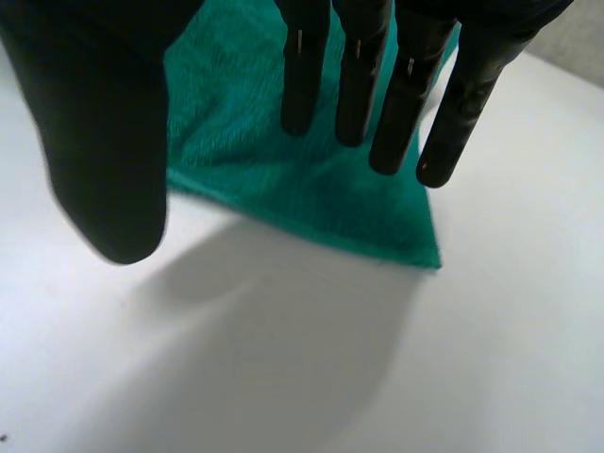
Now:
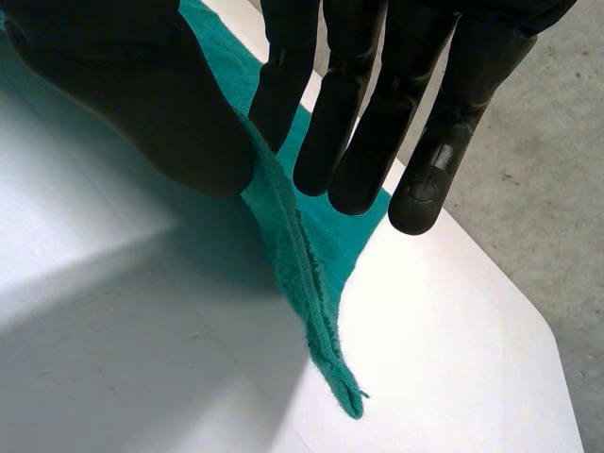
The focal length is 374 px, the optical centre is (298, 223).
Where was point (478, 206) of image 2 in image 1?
out of view
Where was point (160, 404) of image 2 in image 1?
[368, 332]
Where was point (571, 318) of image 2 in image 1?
out of view
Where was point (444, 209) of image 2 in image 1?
[601, 92]
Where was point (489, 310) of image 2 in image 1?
out of view
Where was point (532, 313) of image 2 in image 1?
out of view
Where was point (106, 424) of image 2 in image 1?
[325, 354]
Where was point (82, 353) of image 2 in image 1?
[283, 295]
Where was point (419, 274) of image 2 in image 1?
[596, 167]
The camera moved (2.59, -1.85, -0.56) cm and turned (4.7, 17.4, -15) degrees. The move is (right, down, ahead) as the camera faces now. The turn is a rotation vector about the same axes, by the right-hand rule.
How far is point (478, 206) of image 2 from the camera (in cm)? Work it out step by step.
Same point in image 1: out of view, so can't triangulate
Estimated depth: about 62.6 cm
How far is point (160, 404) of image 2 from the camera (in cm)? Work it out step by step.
Same point in image 1: (368, 332)
Lens distortion: small
With the camera's turn undone = (368, 332) rotated by (-4.7, -17.4, 15) degrees = (219, 366)
Shift in x = 219 - 160 = 59 px
Pixels from centre = 219 - 298 = -79 px
Depth = (focal length * move right - pixels from centre * move ahead) / shift = (374 * 2.59 - (-79) * (-0.56)) / 59 = (968.66 - 44.24) / 59 = 924.42 / 59 = 15.7 cm
